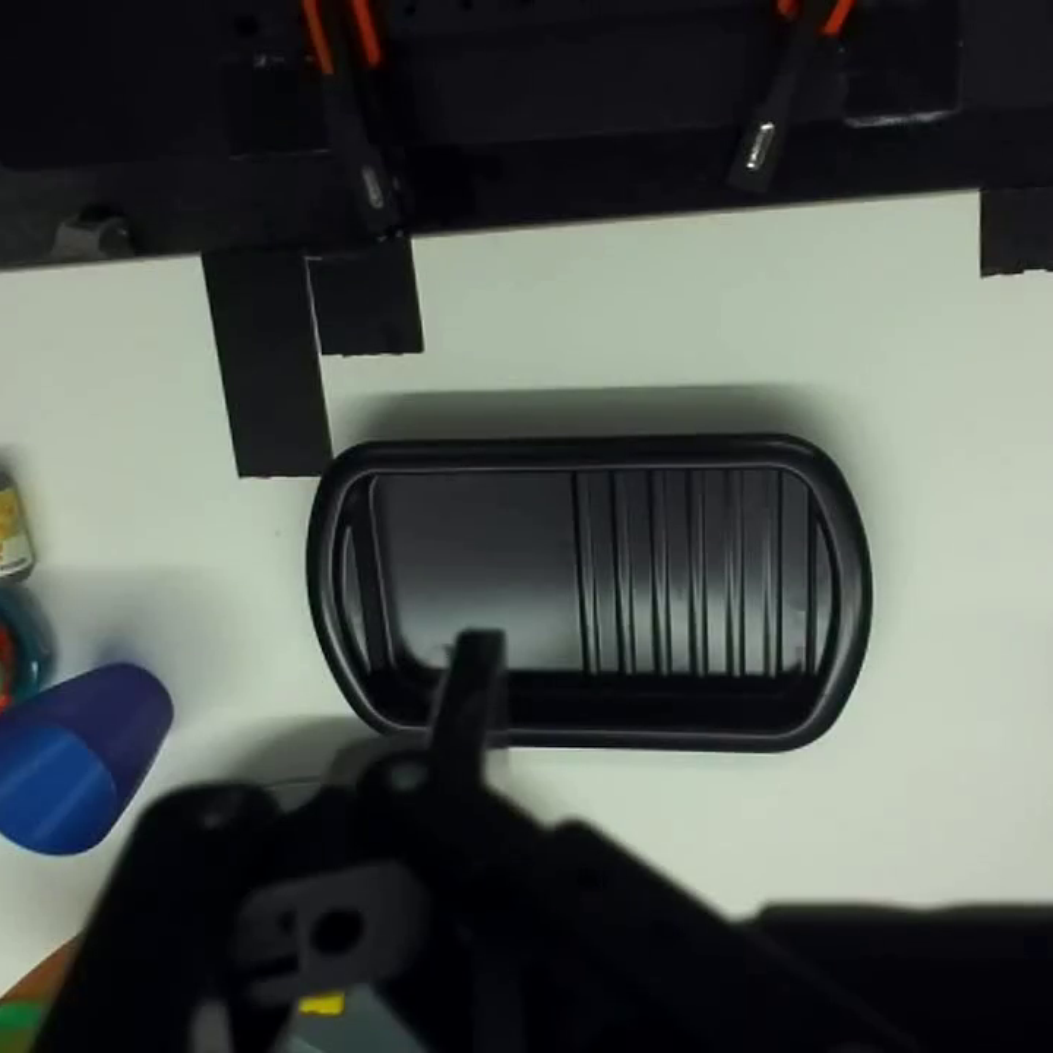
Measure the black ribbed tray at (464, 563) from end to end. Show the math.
Physical size ~ 26.3 cm
Opposite edges: (307, 593), (872, 593)
Size in the image = 872 - 307 = 565 px
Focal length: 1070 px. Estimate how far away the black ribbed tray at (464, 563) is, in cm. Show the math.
Depth = focal length * physical size / size in the image = 1070 * 26.3 / 565 = 49.8 cm
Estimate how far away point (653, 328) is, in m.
0.476
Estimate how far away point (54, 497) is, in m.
0.552
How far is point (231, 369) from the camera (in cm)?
51.3
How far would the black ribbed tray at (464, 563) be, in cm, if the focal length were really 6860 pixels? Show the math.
Depth = focal length * physical size / size in the image = 6860 * 26.3 / 565 = 319.3 cm
